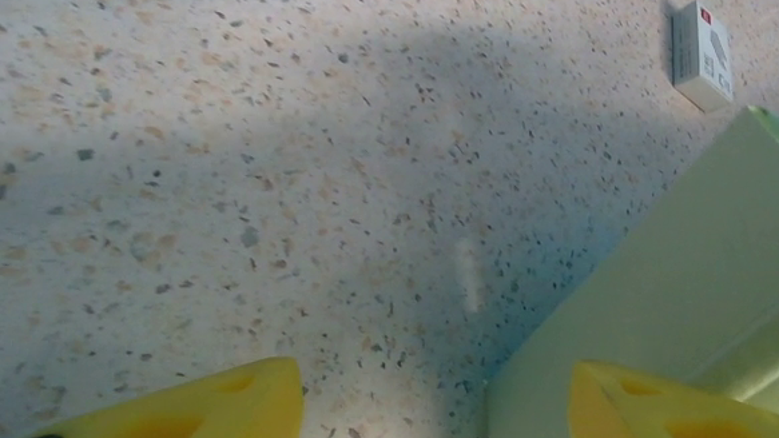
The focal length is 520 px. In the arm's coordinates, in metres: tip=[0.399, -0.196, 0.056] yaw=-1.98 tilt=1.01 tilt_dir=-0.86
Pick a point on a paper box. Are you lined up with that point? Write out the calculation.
Paper box: pixel (726, 295)
Going straight down, the gripper lands at: (332, 392)
Gap right in the picture ≈ 0.034 m
Gap up in the picture ≈ 0.015 m
Picture right, in the arm's axes = (cos(yaw), sin(yaw)) = (cos(-1.98), sin(-1.98)) = (-0.398, -0.917)
Picture up, in the arm's axes = (-sin(yaw), cos(yaw)) = (0.917, -0.398)
Move = gap right × picture right + gap up × picture up = 0.034 × (-0.398, -0.917) + 0.015 × (0.917, -0.398) = (0.000, -0.037) m
Target = tip + move = (0.399, -0.196) + (0.000, -0.037) = (0.399, -0.233) m
Distance to move = √(0.000² + (-0.037)²) = 0.037 m
Lined up (within 0.02 m)? 0.037 ≥ 0.02, so no
